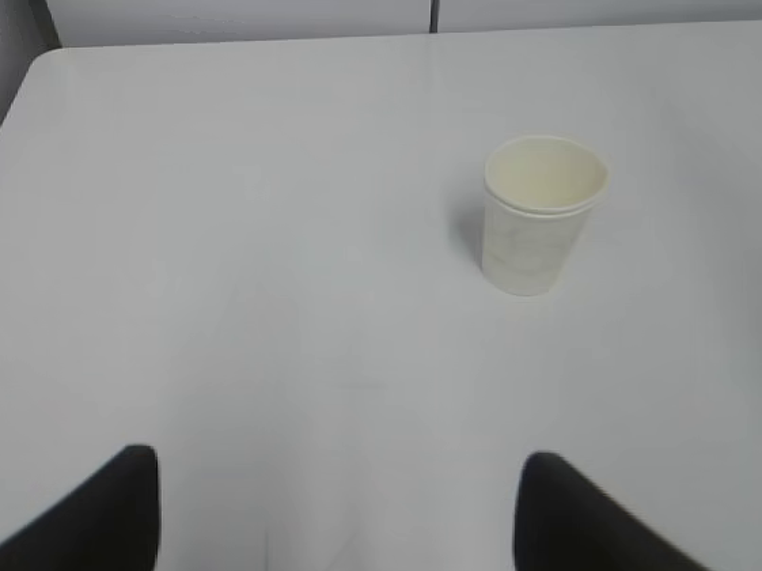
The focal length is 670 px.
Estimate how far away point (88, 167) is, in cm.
55.3
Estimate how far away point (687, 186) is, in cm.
50.6
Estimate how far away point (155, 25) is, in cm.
68.8
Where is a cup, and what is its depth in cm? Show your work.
Position in the image: (546, 182)
Endpoints: (489, 279), (566, 139)
Size in pixels = √((566 - 489)² + (279 - 139)²) = 160 px
Physical size ≈ 10.1 cm
Distance = focal length · physical size / size in pixels = 670 · 10.1 / 160 = 42.3 cm
